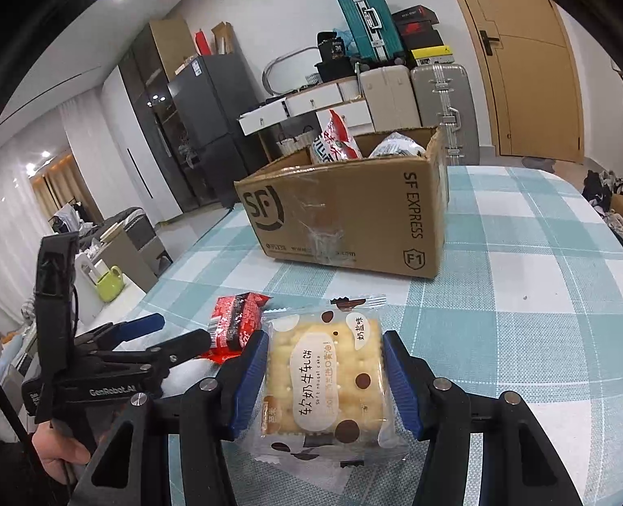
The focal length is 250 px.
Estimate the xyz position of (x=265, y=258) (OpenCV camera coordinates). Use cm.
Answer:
(-6.0, 0.7, 32.0)

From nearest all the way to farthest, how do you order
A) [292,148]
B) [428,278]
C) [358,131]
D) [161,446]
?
1. [161,446]
2. [428,278]
3. [358,131]
4. [292,148]

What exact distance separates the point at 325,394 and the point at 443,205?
18.6cm

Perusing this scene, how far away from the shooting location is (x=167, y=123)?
6.842ft

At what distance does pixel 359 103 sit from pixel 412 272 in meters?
1.553

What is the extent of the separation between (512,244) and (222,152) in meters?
2.216

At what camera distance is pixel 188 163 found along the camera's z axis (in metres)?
2.331

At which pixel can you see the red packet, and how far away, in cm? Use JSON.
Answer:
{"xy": [235, 327], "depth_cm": 18.6}

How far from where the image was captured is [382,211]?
0.567ft

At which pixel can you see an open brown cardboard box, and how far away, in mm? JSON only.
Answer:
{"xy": [354, 221], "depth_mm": 193}

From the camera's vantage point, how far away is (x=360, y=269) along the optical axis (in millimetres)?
234

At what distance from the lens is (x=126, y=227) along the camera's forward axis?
4.656 ft

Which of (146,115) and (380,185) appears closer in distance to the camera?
(380,185)

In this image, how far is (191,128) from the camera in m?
1.935

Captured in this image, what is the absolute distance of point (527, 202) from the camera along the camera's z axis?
0.760ft

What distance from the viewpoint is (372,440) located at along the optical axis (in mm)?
74

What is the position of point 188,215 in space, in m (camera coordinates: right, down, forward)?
(-1.532, -0.485, 2.827)

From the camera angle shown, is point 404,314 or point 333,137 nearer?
point 404,314

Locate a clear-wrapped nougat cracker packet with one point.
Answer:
(325, 371)

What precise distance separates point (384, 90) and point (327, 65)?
0.423 metres
